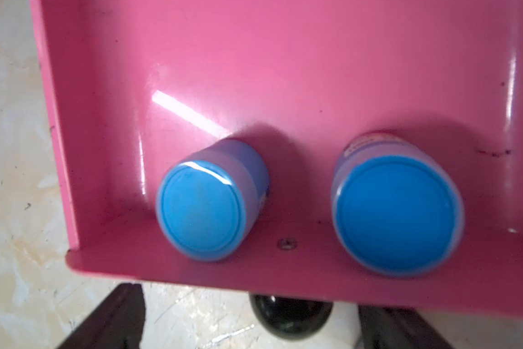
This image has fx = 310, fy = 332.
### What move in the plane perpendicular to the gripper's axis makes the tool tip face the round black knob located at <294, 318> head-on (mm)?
right 15mm, down 10mm

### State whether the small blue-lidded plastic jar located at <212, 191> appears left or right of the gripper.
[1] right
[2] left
[2]

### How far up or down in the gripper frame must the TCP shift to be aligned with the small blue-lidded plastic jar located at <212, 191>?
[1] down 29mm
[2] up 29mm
[2]

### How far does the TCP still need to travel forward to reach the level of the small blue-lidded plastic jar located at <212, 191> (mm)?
16mm

